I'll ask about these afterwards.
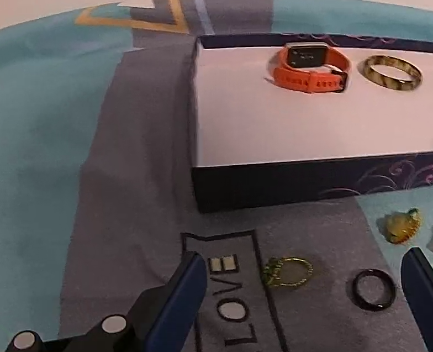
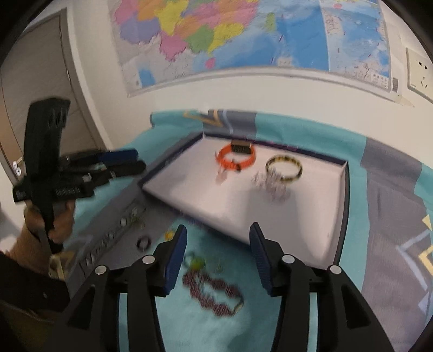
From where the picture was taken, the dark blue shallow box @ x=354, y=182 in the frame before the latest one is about 175 millimetres away.
